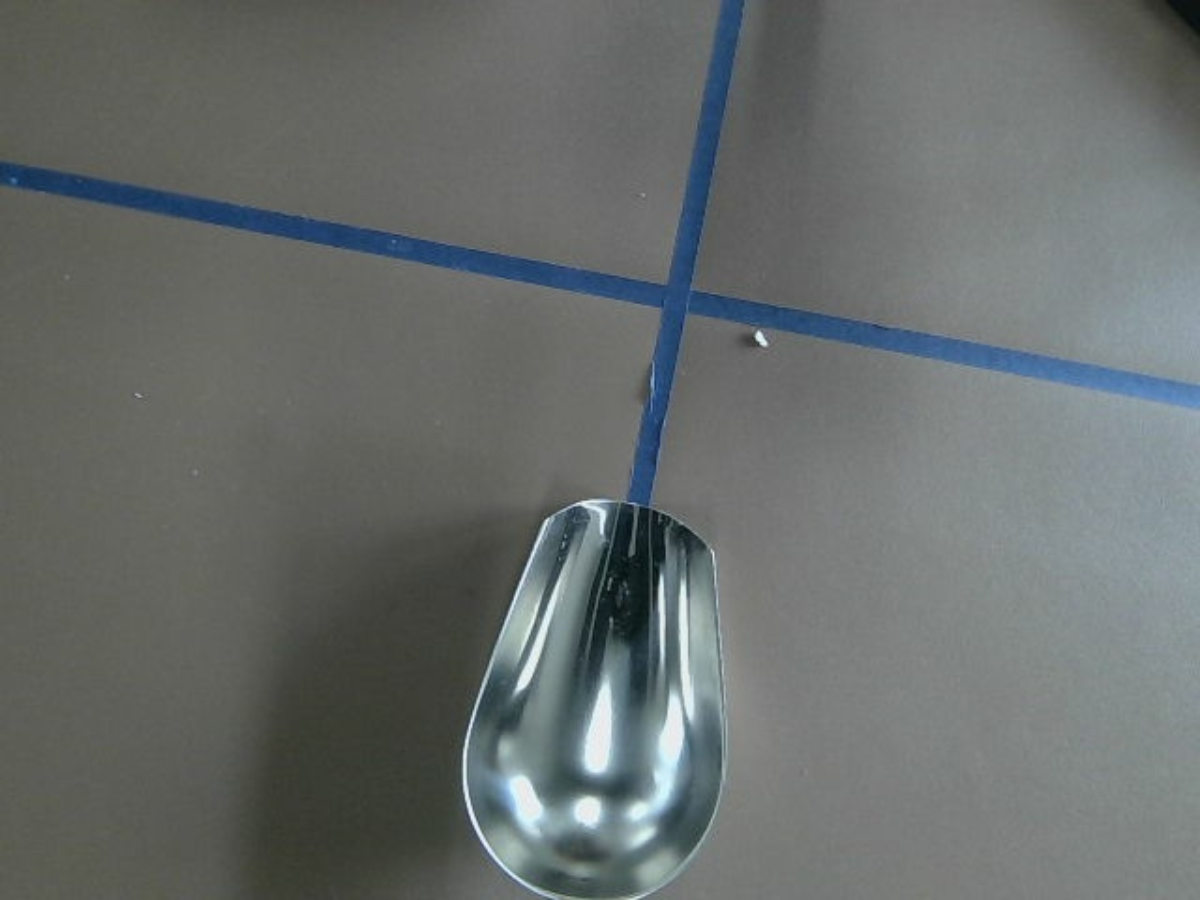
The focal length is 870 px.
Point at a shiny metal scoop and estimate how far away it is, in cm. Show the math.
Location: (593, 754)
Edges: (479, 699), (722, 699)
Apparent size = 722 - 479 = 243 px
Physical size ~ 9.6 cm
Depth = focal length * physical size / apparent size = 870 * 9.6 / 243 = 34.4 cm
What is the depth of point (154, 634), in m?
0.36
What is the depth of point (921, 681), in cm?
36.4
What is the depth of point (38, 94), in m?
0.37
